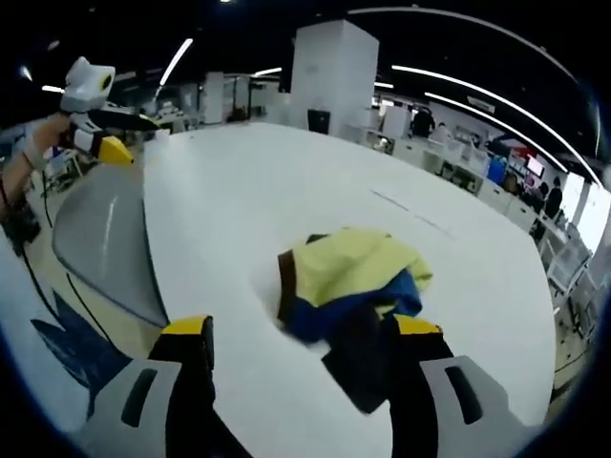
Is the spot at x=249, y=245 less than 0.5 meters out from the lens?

yes

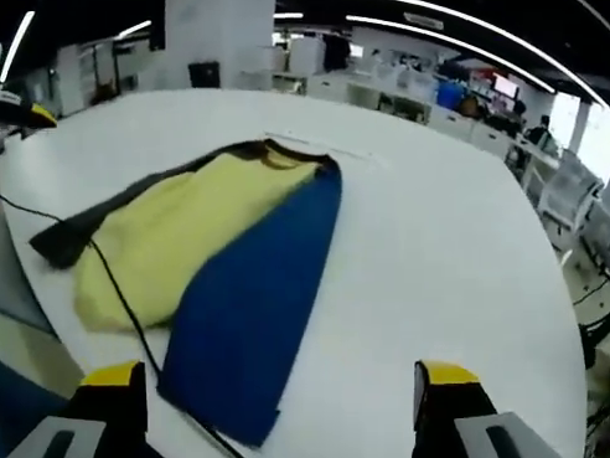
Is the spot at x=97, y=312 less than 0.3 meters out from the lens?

yes

